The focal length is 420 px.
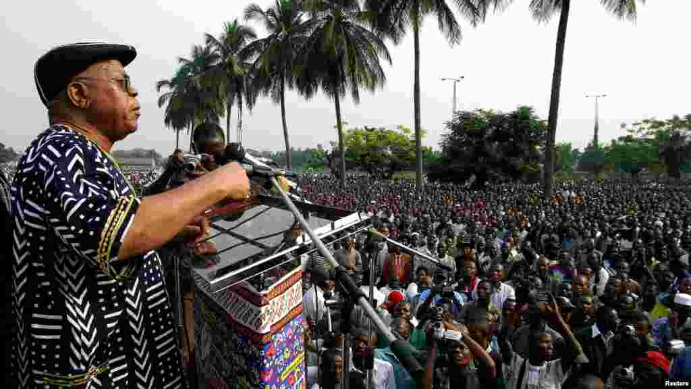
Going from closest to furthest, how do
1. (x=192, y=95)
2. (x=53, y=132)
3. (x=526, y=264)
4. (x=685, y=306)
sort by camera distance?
(x=53, y=132)
(x=685, y=306)
(x=526, y=264)
(x=192, y=95)

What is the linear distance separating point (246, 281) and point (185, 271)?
40cm

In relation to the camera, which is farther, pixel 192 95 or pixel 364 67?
pixel 192 95

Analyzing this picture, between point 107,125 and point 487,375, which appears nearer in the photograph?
point 107,125

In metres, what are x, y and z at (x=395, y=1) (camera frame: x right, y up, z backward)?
(2.32, 8.99, -19.61)

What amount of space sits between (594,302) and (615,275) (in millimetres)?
1305

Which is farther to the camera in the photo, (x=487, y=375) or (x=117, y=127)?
(x=487, y=375)

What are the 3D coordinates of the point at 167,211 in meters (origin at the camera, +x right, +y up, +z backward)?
(-0.41, -0.04, -0.98)

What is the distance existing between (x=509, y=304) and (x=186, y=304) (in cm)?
428

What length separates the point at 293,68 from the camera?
23.6m

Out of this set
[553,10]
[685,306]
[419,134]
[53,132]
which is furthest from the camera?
[419,134]

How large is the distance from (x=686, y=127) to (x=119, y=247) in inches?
2210

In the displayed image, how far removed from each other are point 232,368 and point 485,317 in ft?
11.5

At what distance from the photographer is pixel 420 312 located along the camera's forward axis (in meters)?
4.93

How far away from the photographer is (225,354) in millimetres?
1348

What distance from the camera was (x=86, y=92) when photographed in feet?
3.81

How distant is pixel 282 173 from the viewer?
1491mm

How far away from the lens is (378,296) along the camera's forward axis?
5.37 metres

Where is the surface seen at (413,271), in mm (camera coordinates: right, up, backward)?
(1118, -1263, -6926)

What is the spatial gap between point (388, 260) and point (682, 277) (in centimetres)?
418

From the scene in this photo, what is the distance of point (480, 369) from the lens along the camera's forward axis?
338 centimetres

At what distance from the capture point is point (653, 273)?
261 inches

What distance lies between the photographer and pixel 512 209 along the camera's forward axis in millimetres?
15281
